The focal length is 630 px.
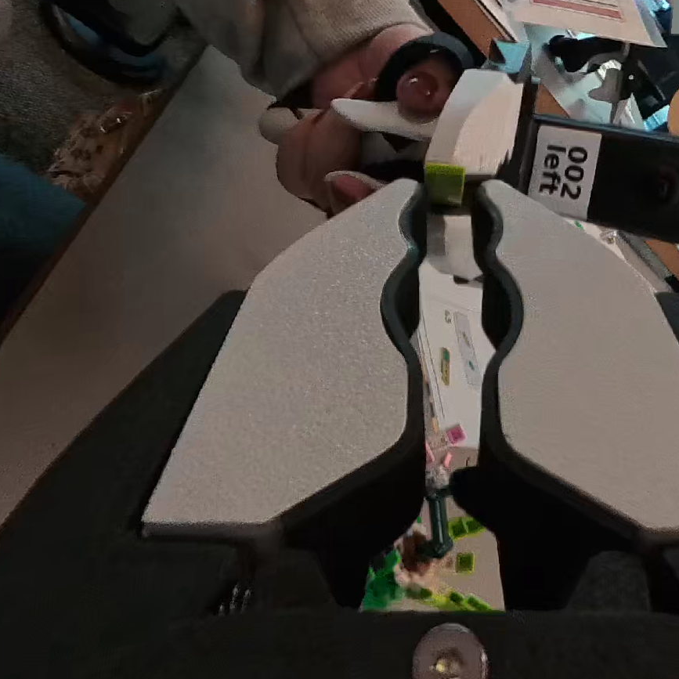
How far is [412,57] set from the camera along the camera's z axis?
0.190 meters

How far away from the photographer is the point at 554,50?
2.591 feet

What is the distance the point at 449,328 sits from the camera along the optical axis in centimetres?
42.6

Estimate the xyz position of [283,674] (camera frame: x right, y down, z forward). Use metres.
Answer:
(-0.003, 0.025, 0.056)

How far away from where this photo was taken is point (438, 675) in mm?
57

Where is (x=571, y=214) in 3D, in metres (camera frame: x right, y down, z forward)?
(0.105, -0.057, 0.263)

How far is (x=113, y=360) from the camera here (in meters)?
0.261

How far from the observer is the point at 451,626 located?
2.22 inches

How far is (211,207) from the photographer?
32.2cm

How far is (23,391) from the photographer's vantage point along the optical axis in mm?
236

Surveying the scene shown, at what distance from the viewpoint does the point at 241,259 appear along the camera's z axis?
0.322 meters
